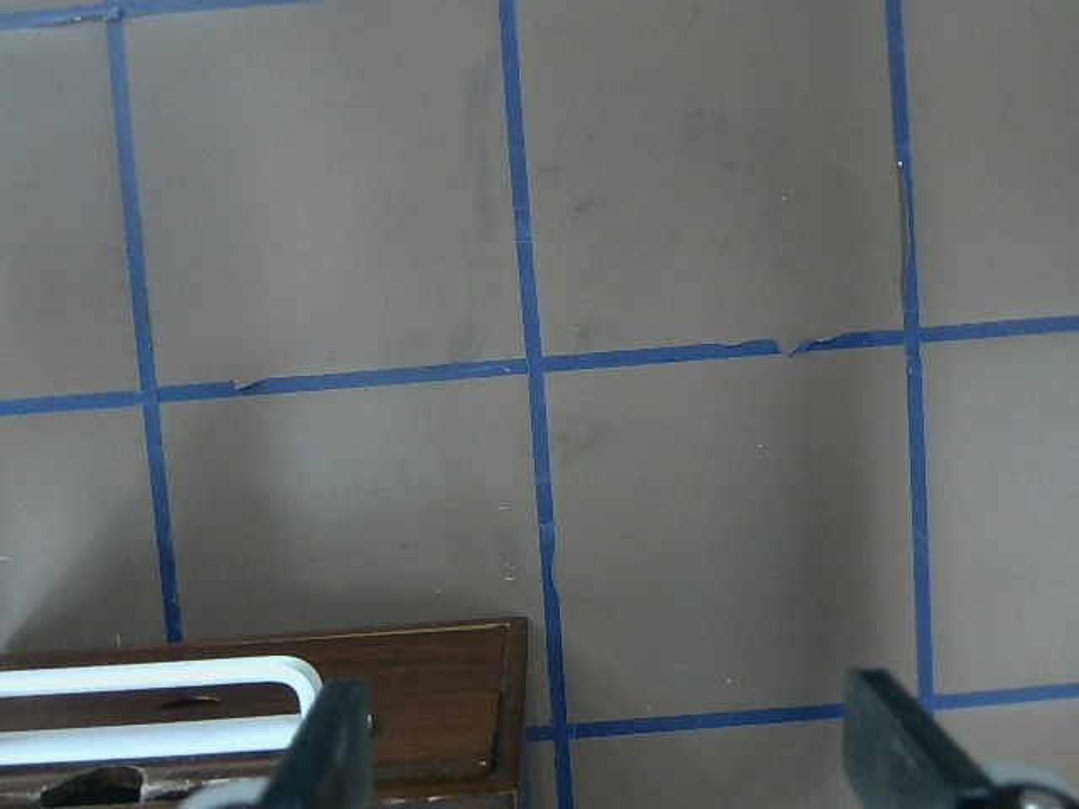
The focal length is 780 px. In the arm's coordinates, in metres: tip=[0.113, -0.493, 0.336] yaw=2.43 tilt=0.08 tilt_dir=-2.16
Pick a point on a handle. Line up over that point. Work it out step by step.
Handle: pixel (208, 737)
Spot straight below the gripper: (569, 491)
Error right in the image ≈ -0.159 m
Error up in the image ≈ -0.083 m
Image right, in the arm's axes = (cos(yaw), sin(yaw)) = (cos(2.43), sin(2.43)) = (-0.757, 0.653)
Image up, in the arm's axes = (-sin(yaw), cos(yaw)) = (-0.653, -0.757)
Move = error right · image right + error up · image up = -0.159 · (-0.757, 0.653) + (-0.083) · (-0.653, -0.757) = (0.175, -0.041) m
Target = tip + move = (0.113, -0.493) + (0.175, -0.041) = (0.288, -0.534) m
Length of the move = √(0.175² + (-0.041)²) = 0.180 m
Lined up to begin with (within 0.02 m)? 0.180 ≥ 0.02, so no
